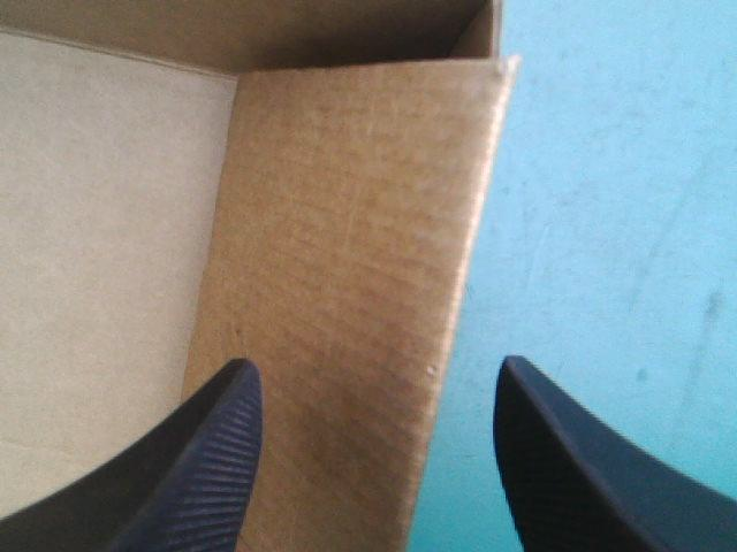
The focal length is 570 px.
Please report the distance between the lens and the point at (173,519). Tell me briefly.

Approximately 7.3 cm.

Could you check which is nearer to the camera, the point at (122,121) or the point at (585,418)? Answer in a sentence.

The point at (585,418) is nearer.

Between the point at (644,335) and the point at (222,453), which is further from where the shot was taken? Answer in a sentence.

It would be the point at (644,335).

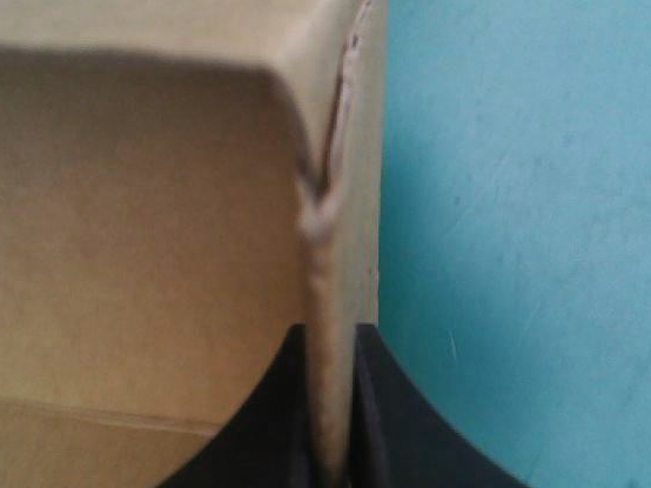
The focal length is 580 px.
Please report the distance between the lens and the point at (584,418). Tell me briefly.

Approximately 21.5 cm.

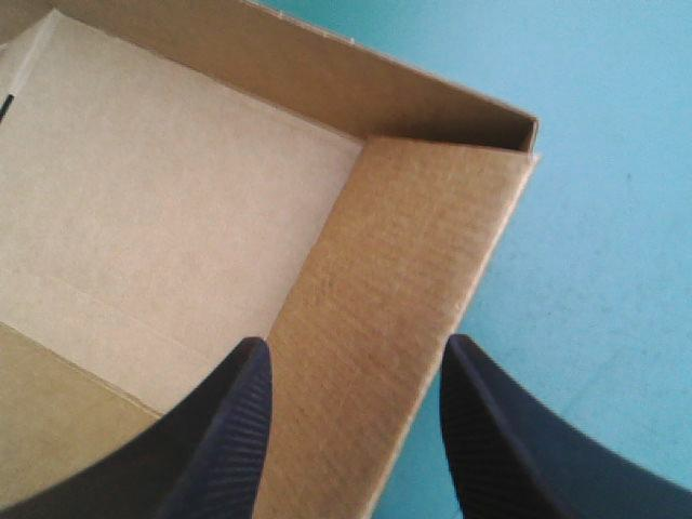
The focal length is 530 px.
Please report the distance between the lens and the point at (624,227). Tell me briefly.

Approximately 27.0 cm.

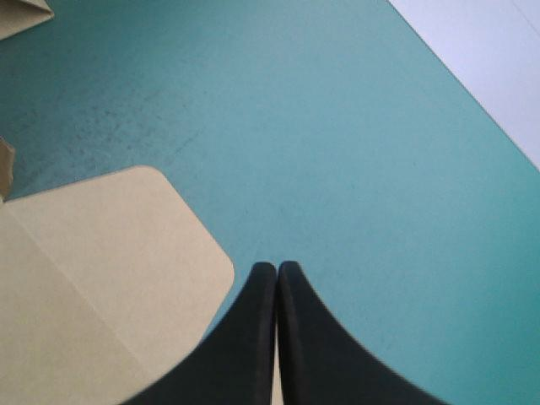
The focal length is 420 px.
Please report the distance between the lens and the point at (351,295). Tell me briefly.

Approximately 39.5 cm.

